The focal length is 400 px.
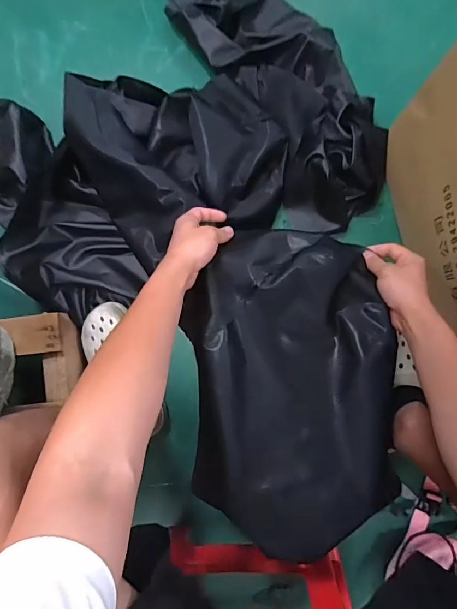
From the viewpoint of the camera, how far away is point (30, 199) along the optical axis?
75.8cm

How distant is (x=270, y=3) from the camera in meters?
0.861

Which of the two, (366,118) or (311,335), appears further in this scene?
(366,118)

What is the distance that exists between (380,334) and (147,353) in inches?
12.85

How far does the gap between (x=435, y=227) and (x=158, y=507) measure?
692 mm

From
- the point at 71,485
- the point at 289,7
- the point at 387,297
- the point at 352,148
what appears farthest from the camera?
the point at 289,7

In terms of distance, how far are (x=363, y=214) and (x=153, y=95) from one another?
0.472 m

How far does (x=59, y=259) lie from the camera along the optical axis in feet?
2.626

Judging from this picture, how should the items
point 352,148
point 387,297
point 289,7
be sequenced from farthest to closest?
point 289,7 > point 352,148 > point 387,297

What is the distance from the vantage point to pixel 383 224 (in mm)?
800

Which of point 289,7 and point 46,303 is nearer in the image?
point 46,303

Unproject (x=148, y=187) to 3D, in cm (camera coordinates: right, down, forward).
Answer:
(-14.5, -21.2, 71.7)

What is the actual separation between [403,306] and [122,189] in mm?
521

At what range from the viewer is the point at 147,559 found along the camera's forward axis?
42.8 cm

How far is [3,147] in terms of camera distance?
770 millimetres

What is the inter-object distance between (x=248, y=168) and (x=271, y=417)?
46.6cm

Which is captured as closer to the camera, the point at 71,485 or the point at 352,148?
the point at 71,485

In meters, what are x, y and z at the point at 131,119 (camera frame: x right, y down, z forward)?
(-0.178, -0.338, 0.723)

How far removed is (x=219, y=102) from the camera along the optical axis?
0.793 metres

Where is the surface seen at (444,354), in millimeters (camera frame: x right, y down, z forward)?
(238, 56, 439)

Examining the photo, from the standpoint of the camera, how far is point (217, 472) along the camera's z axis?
0.552 metres

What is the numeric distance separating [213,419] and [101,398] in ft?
0.835

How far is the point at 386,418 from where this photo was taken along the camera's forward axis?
56.3 centimetres
